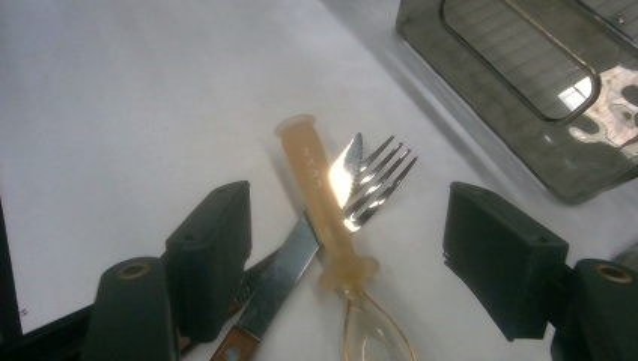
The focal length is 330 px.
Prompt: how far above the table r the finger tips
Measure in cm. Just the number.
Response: 5.1

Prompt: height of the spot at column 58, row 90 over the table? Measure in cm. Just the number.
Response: 0.0

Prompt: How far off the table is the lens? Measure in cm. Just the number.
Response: 15.6

